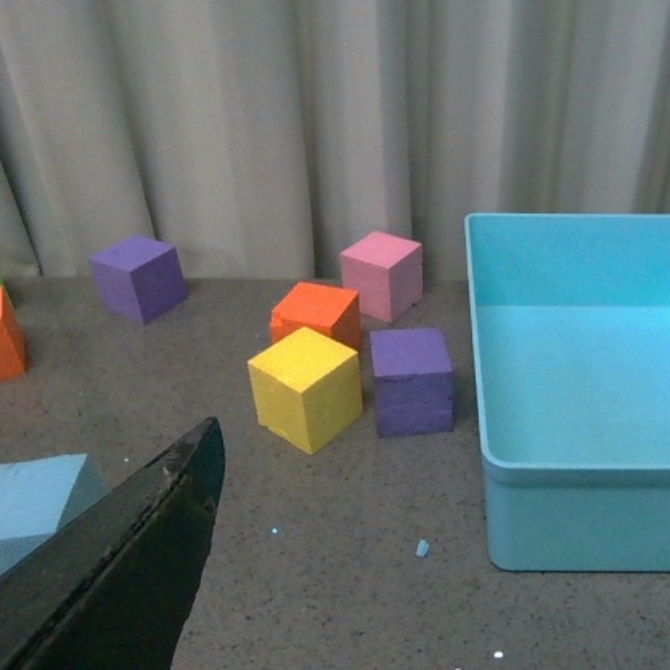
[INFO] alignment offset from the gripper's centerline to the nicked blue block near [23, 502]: left by 9.1 in / down by 8.3 in
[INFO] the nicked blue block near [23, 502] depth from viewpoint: 14.0 in
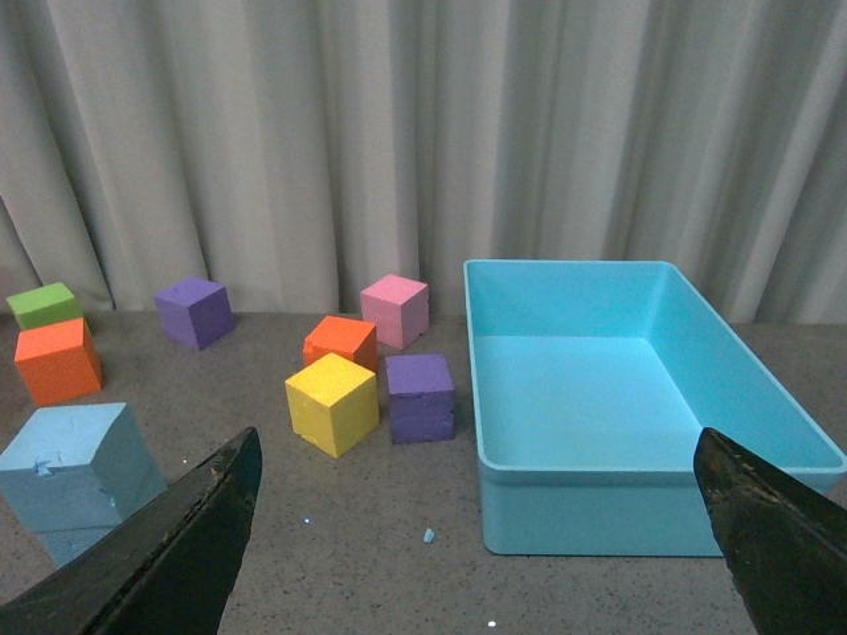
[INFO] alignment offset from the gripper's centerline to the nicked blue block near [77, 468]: left by 8.4 in / down by 6.2 in
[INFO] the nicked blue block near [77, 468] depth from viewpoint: 12.1 in
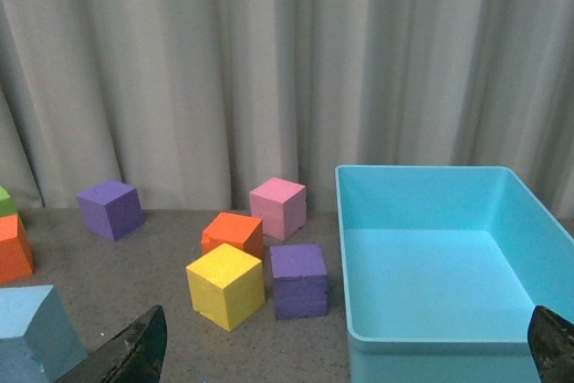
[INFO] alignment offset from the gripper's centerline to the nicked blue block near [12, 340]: left by 8.4 in / down by 6.2 in
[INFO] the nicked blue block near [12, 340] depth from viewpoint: 12.1 in
